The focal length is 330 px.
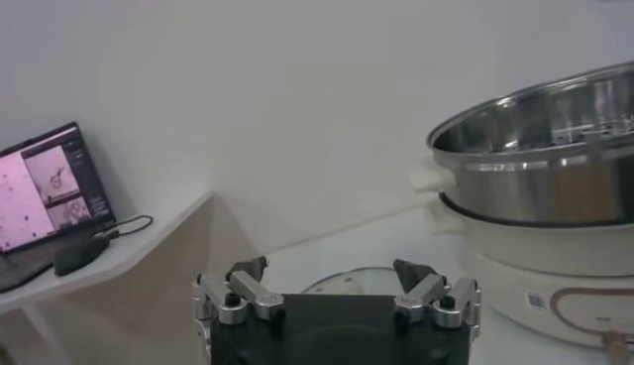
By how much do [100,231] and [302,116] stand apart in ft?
1.74

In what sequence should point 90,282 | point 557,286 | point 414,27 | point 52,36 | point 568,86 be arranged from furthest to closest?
point 52,36, point 414,27, point 90,282, point 568,86, point 557,286

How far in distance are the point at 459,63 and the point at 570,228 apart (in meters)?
0.48

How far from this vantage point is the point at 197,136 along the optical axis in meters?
0.76

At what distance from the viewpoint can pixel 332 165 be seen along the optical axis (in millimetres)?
751

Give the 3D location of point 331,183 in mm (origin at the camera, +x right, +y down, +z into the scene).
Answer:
(30, 0, 764)

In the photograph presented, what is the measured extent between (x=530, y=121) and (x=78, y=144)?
91.9 cm

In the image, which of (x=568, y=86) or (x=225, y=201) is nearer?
(x=568, y=86)

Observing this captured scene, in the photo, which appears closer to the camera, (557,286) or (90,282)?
(557,286)

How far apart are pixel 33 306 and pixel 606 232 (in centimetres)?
133.0

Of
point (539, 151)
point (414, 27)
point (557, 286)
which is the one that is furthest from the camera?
point (414, 27)

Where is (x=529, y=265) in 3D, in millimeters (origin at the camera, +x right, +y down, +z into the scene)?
(215, 83, 329)

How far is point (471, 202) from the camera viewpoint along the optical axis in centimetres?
35.0

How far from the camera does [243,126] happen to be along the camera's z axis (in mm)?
744

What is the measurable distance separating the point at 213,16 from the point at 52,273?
1.895 ft

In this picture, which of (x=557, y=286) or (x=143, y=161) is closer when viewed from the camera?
(x=557, y=286)

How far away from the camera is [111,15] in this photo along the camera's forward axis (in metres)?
0.70

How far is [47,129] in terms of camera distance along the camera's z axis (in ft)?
2.59

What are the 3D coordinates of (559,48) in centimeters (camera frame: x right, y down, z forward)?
(47.0, -26.4, 63.0)

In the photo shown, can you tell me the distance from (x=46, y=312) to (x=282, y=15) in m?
1.08

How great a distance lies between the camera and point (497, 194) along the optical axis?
314 millimetres

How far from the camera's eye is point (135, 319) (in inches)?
36.66

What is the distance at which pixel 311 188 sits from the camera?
772 millimetres
